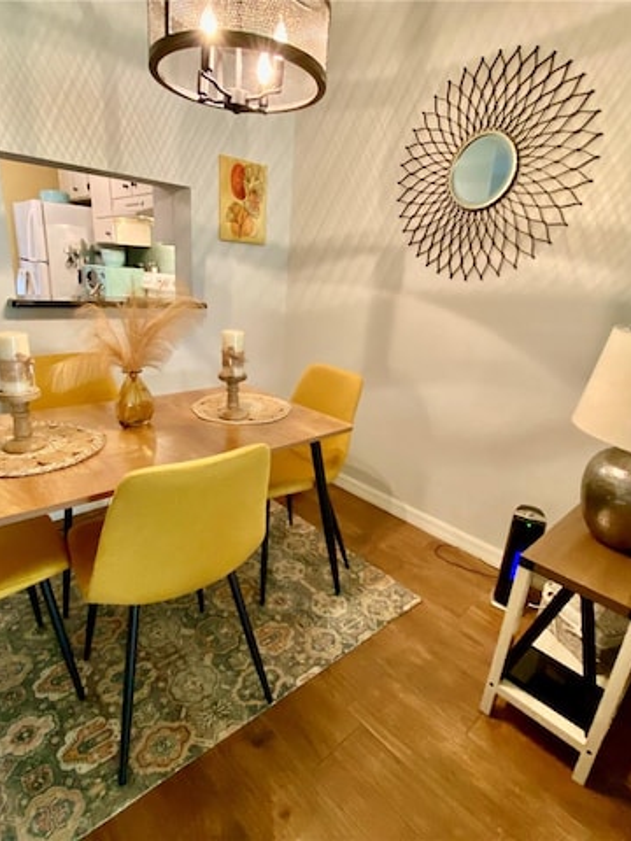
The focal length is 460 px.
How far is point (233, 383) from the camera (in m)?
1.64
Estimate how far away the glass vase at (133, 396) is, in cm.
152.0
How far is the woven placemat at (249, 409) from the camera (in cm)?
180.6
